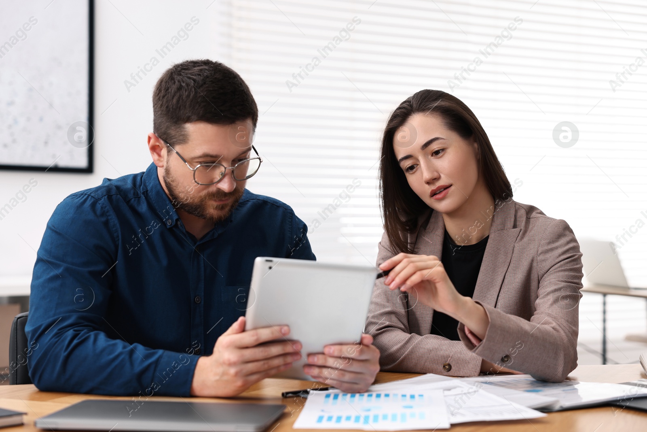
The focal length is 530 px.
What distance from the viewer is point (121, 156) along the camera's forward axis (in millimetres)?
2807

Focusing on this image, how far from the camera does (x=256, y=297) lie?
969 mm

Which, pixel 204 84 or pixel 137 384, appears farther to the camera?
pixel 204 84

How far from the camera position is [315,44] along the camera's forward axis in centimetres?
313

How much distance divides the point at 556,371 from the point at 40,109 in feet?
8.57

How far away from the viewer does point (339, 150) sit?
317cm

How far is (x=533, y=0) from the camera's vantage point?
366 cm

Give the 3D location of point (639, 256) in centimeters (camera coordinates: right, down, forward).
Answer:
(230, 29, 384)

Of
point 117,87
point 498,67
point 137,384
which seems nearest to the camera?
point 137,384

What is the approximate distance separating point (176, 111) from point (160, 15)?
1.78m

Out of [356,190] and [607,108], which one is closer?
[356,190]

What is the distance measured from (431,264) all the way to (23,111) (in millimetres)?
2380

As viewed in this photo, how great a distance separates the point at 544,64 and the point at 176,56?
8.14ft

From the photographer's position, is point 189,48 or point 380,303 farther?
point 189,48

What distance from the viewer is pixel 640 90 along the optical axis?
391 centimetres

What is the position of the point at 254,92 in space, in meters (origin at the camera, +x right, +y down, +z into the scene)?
(-0.40, -0.70, 3.01)

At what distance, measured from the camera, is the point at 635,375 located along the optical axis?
4.28 feet

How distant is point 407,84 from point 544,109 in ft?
3.46

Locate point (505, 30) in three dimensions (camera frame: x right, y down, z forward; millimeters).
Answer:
(1229, -1250, 3574)

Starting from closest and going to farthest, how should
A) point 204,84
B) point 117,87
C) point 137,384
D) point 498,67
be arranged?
point 137,384 → point 204,84 → point 117,87 → point 498,67

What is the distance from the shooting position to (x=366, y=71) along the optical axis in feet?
10.6

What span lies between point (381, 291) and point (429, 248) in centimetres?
24

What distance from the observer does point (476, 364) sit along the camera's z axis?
1.26 metres
